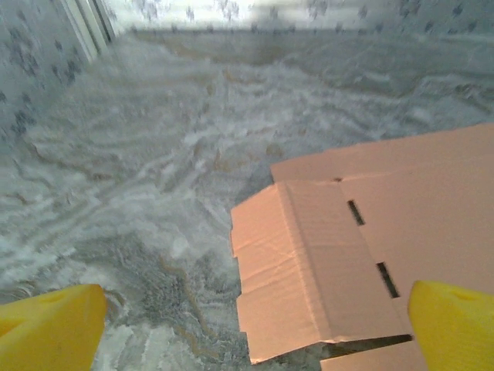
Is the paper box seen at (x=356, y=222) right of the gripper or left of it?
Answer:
right
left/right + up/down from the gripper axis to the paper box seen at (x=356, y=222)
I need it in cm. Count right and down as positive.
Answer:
6.3, 2.9
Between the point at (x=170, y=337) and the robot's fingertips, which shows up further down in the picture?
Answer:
the point at (x=170, y=337)
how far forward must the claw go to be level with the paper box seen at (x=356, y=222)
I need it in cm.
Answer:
9.2
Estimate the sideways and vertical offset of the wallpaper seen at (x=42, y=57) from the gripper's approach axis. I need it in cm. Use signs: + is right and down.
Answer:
-25.5, -5.6
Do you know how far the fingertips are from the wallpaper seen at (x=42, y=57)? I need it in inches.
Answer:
16.2
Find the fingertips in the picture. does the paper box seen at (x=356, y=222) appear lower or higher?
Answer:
higher
